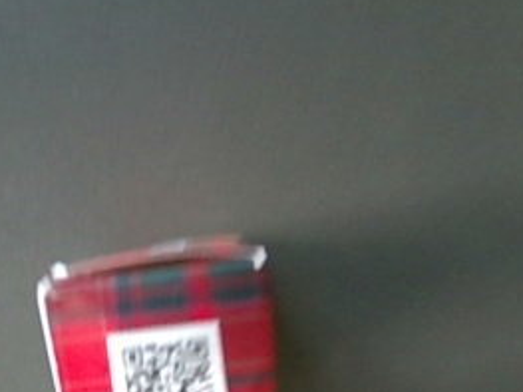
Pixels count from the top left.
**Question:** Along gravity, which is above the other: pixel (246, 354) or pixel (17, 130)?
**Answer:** Pixel (246, 354).

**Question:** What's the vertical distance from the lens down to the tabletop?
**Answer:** 9.4 in.

